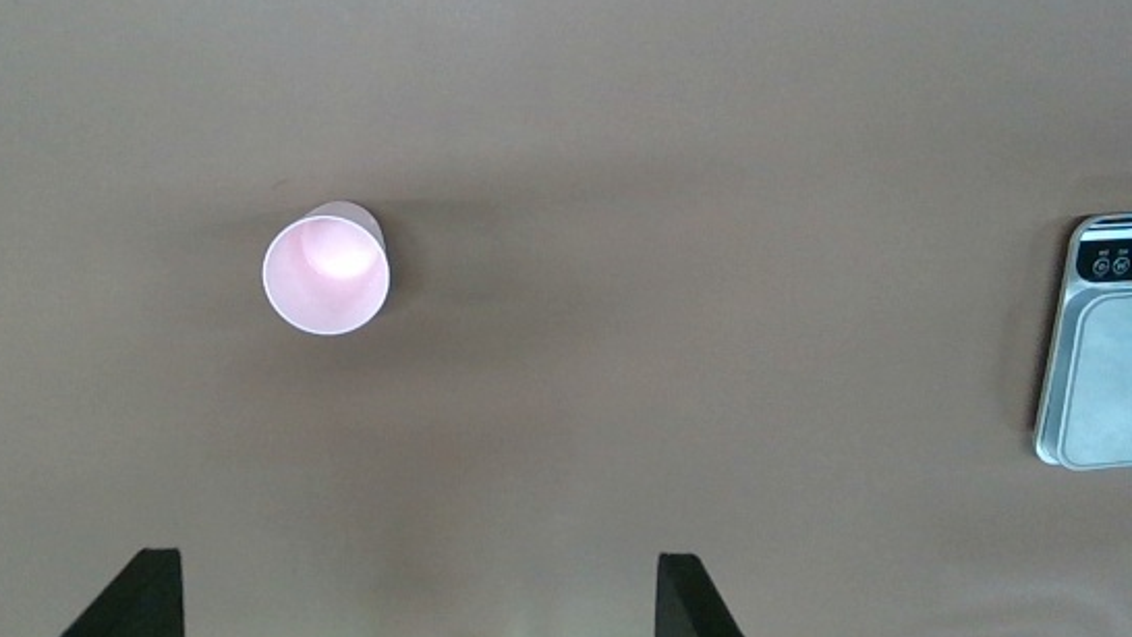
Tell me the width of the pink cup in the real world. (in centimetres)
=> 7.9
